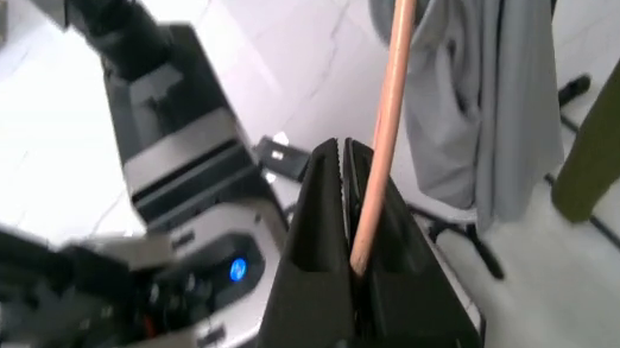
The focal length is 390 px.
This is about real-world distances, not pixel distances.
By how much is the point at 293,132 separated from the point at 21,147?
4.880 ft

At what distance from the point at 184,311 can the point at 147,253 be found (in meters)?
0.069

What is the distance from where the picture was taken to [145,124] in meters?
0.481

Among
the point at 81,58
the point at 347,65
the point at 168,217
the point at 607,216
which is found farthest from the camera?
the point at 81,58

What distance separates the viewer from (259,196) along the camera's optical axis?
42.3 centimetres

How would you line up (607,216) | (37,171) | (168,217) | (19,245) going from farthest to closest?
(37,171) → (607,216) → (168,217) → (19,245)

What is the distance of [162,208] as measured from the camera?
0.438 m

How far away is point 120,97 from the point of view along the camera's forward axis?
0.510 meters

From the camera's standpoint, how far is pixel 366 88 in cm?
129.1

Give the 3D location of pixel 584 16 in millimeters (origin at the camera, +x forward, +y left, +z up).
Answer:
(1125, -830, 477)

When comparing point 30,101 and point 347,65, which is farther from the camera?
point 30,101

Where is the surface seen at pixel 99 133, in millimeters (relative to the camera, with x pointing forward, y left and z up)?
(1746, 967, 186)

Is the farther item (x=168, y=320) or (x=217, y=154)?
(x=217, y=154)

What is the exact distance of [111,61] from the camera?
19.15 inches

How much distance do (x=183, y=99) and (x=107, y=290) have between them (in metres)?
0.268

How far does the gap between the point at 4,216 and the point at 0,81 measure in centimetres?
106.9

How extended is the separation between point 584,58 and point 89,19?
4.027 feet

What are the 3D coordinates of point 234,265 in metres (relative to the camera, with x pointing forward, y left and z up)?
(0.391, 0.076, -0.092)

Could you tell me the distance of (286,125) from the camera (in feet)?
4.380

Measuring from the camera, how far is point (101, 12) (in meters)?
0.433

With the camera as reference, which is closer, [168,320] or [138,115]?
[168,320]

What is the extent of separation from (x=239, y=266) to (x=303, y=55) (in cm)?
119.9

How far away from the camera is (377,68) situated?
131.5cm
